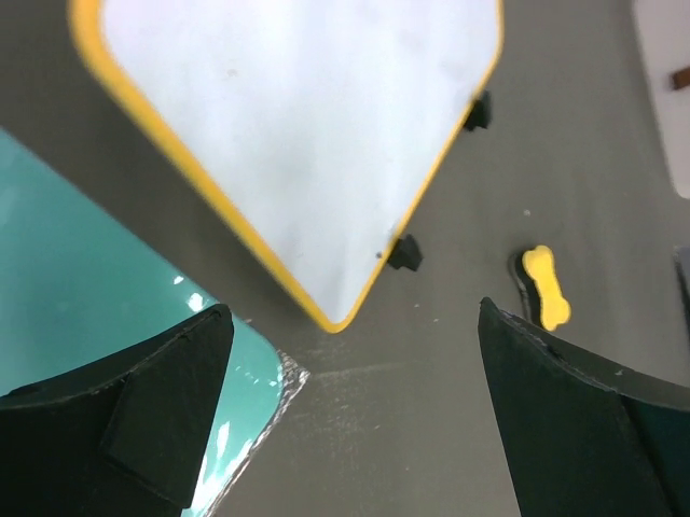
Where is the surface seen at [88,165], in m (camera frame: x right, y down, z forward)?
(-0.148, -0.053, 0.235)

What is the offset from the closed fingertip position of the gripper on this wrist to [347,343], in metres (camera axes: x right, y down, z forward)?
(-0.003, 0.039, 0.144)

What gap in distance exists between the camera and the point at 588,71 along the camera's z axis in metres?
0.47

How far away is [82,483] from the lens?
2.75 inches

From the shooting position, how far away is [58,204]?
225mm

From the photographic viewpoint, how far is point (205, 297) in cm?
25.2

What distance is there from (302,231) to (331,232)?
23 millimetres

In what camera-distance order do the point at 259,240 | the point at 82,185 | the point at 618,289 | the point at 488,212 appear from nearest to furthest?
the point at 259,240, the point at 82,185, the point at 488,212, the point at 618,289

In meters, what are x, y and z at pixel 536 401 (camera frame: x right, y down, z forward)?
(0.045, 0.034, 0.100)

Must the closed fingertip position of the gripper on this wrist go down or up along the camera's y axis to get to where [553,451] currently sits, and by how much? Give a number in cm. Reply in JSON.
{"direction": "down", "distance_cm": 2.3}

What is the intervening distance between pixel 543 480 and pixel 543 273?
0.987 feet

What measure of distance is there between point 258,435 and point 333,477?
0.202ft

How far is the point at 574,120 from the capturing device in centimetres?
44.5

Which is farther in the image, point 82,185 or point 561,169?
point 561,169

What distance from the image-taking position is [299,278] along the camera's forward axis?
222 mm

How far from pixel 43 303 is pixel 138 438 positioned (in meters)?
0.17

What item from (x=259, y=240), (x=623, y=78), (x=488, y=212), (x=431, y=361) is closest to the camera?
(x=259, y=240)

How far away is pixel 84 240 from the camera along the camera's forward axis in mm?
228

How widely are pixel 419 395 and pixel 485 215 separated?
0.16 meters

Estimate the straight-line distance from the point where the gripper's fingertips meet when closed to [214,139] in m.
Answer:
0.09

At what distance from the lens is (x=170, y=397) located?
100 millimetres

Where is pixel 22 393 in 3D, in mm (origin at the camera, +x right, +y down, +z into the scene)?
(-59, 24, 74)

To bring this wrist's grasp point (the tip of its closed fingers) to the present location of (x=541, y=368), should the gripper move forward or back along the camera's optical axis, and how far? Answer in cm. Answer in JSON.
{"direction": "back", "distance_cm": 5.2}

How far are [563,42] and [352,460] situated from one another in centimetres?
47.1

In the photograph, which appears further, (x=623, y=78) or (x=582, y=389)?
(x=623, y=78)

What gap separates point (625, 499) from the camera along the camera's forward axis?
69 millimetres
